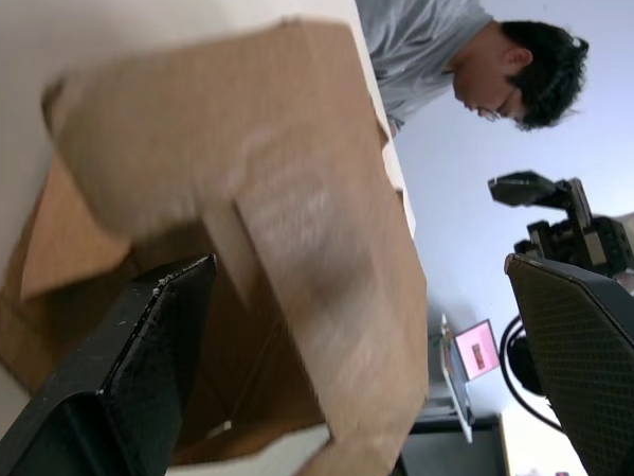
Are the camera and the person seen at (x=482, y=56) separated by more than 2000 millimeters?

No.

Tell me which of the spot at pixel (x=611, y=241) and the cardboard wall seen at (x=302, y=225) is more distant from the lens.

The spot at pixel (x=611, y=241).

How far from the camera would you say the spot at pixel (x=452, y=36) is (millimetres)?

Approx. 880 millimeters.

